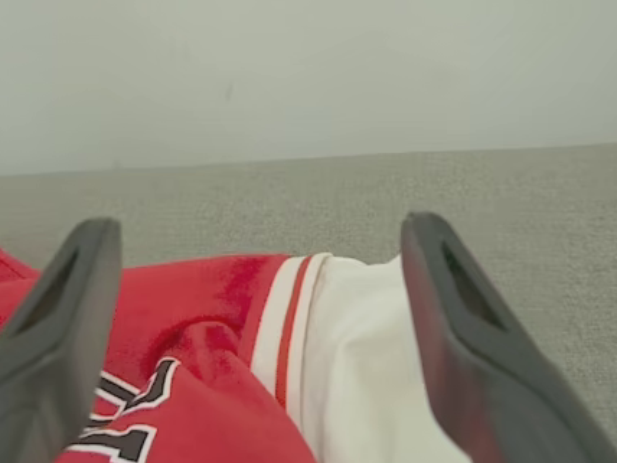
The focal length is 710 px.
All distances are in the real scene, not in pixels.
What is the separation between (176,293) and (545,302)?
0.15 metres

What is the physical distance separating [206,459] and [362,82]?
453mm

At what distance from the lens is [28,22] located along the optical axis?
23.59 inches

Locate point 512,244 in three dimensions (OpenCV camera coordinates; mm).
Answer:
(97, 6, 337)

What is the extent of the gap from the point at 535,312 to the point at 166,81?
0.42 meters

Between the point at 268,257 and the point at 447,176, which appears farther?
the point at 447,176

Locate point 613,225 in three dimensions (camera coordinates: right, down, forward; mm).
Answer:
(148, -3, 346)

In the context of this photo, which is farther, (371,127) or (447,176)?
(371,127)

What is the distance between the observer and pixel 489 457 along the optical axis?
0.256 ft

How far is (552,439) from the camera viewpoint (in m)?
0.07

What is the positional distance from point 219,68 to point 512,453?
56.2cm

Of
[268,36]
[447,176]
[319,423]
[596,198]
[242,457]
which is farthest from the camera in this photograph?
[268,36]

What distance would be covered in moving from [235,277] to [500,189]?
190 millimetres

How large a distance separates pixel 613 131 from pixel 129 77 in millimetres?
417

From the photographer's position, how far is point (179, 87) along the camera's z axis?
61.5 centimetres

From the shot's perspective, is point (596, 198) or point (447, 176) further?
point (447, 176)

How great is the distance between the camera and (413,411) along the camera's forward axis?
0.23m

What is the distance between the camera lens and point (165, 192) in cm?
42.9

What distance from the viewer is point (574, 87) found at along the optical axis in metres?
0.58

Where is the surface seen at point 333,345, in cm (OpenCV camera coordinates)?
(0.8, 3.8, 23.5)

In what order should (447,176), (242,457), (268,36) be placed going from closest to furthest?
1. (242,457)
2. (447,176)
3. (268,36)

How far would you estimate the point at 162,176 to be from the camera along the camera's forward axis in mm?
453

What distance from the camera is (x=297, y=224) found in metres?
0.37
